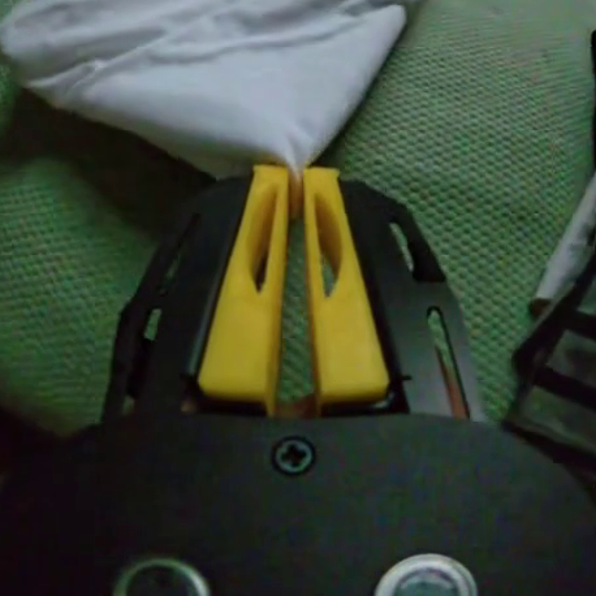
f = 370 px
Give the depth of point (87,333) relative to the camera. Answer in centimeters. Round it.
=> 24 centimeters
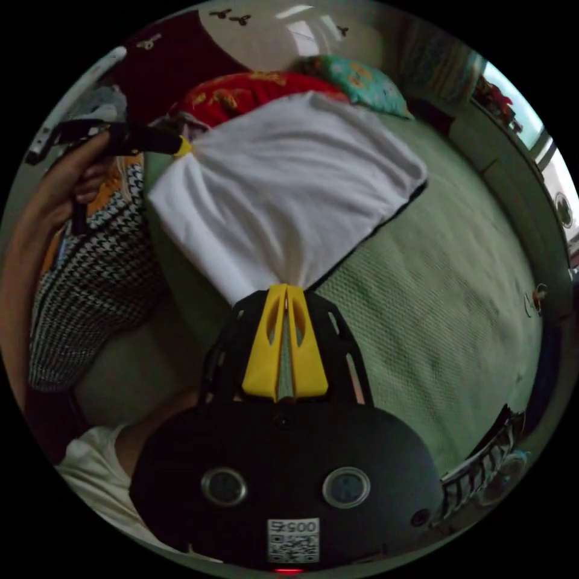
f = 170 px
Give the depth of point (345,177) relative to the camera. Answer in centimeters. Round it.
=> 20 centimeters
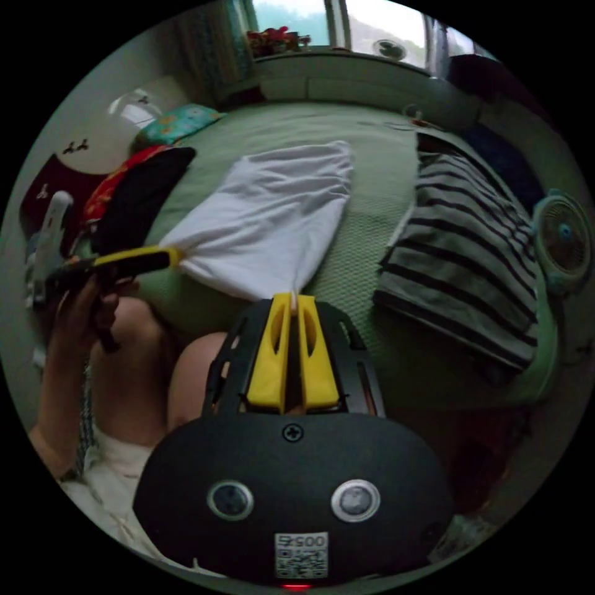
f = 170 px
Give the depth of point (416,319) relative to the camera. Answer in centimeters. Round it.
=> 18 centimeters
